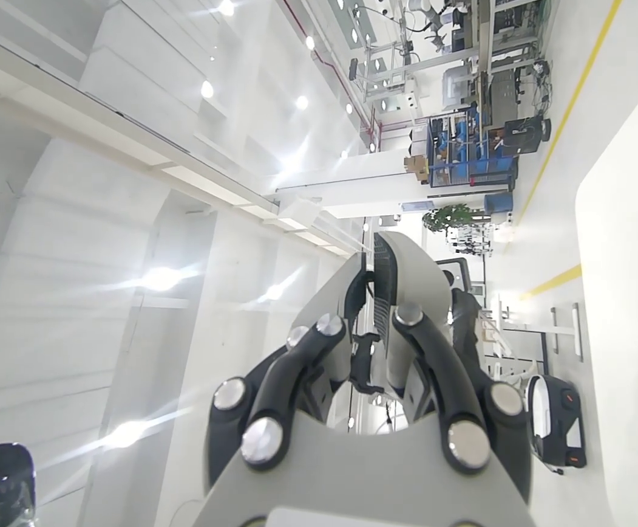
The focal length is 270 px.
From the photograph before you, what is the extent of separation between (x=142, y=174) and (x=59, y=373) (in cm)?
233.4

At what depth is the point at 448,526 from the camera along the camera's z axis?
49 millimetres

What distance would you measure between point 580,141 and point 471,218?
3.422 metres

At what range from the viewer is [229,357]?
4.980m

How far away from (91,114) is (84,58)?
0.605 metres

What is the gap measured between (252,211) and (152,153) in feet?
5.534

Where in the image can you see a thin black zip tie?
(371,276)

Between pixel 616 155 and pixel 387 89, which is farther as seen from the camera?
pixel 387 89

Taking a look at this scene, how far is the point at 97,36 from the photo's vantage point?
3.086 metres

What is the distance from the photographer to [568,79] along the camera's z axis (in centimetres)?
201.4

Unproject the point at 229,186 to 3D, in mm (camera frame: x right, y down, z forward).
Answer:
(-1295, -1177, 4351)

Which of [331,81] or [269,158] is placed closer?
[269,158]

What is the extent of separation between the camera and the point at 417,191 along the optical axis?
5106 mm

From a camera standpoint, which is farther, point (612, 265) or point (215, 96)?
point (215, 96)

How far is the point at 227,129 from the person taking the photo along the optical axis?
4.464 m

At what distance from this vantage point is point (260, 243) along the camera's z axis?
17.660 ft

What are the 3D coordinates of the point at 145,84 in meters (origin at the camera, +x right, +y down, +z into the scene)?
(-1.929, -2.068, 3.430)

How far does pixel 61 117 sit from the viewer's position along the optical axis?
3.031 m
